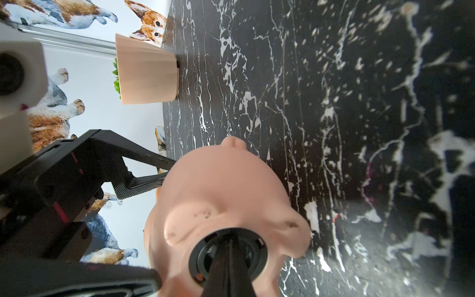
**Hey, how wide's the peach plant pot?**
about 120 millimeters

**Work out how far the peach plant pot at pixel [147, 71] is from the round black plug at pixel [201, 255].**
about 367 millimeters

